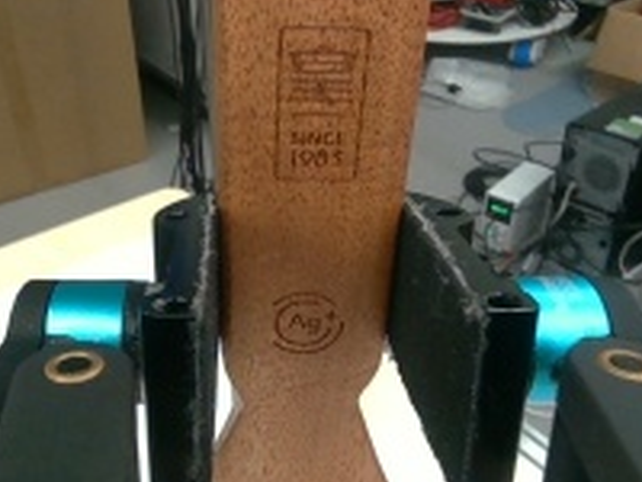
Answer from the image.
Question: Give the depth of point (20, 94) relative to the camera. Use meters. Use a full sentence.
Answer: Relative to the camera, point (20, 94) sits at a depth of 1.81 m.

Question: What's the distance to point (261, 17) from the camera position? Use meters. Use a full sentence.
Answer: Measured from the camera, point (261, 17) is 0.08 m away.

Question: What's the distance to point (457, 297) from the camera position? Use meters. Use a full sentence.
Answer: Point (457, 297) sits 0.08 m from the camera.

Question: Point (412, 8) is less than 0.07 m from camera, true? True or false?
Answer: False

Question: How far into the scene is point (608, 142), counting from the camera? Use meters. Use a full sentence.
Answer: Looking through the camera, point (608, 142) is about 1.53 m away.

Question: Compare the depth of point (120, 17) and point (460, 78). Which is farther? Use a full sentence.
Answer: Comparing point (460, 78) and point (120, 17), the more distant object is point (460, 78).

